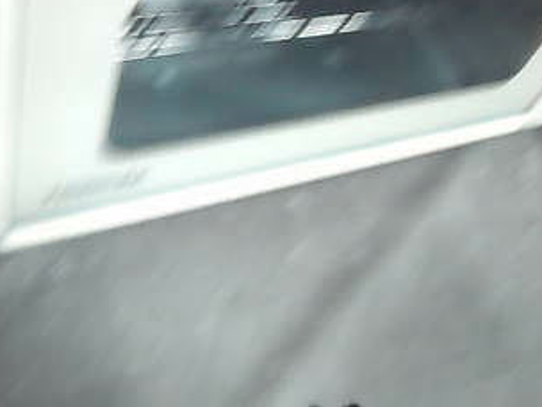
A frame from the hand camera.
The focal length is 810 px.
### Is pixel (428, 177) nearer than 200mm to the camera or not?
No

### Which is at less depth: pixel (27, 106) or pixel (104, 338)? Reply in plain English.
pixel (27, 106)

### What's nearer the camera in this picture, pixel (72, 163) or pixel (273, 215)? Reply in plain English.
Pixel (72, 163) is closer to the camera.

### Determine the distance from pixel (273, 215) to pixel (107, 348). Report lengths in mm. Reply in plain English.
About 114mm.

